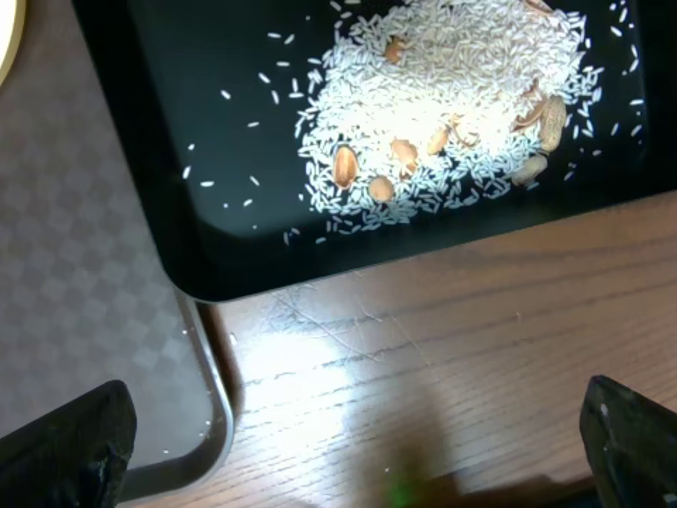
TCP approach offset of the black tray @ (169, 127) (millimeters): 169
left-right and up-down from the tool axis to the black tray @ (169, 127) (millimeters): left 94 / up 32
